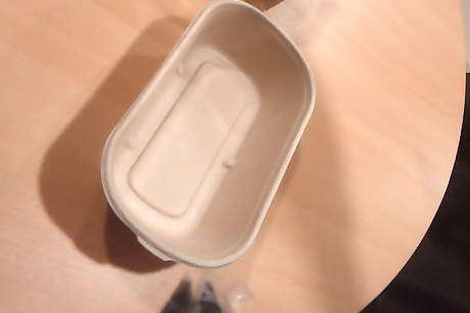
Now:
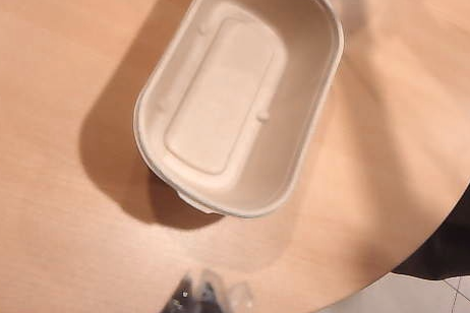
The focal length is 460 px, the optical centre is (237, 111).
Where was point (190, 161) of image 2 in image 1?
[152, 201]
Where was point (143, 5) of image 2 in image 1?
[125, 39]
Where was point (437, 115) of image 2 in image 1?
[394, 176]
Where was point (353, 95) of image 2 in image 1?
[317, 149]
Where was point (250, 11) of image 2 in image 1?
[229, 57]
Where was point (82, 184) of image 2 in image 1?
[37, 216]
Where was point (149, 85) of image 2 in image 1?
[122, 124]
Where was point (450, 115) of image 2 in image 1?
[405, 178]
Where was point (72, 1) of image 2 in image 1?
[53, 27]
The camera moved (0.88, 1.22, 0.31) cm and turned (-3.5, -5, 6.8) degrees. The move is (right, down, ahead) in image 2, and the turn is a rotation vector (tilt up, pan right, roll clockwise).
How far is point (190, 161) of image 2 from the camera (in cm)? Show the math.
In image 1: (152, 201)
Lens distortion: small
Without the rotation = (152, 201) rotated by (3.5, 5, -6.8) degrees = (203, 178)
Parallax in y = 178 - 161 = 17 px
Pixels from centre = 178 - 111 = 67 px
Depth = (focal length · move down - pixels from centre · move ahead) / parallax = (460 · 1.22 - 67 · 0.31) / 17 = (561.2 - 20.77) / 17 = 540.43 / 17 = 31.8 cm
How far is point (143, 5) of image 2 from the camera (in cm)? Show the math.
In image 1: (125, 39)
Lens distortion: small
Without the rotation = (125, 39) rotated by (3.5, 5, -6.8) degrees = (156, 23)
Parallax in y = 23 - 5 = 18 px
Pixels from centre = 23 - 111 = -88 px
Depth = (focal length · move down - pixels from centre · move ahead) / parallax = (460 · 1.22 - (-88) · 0.31) / 18 = (561.2 - (-27.28)) / 18 = 588.48 / 18 = 32.7 cm
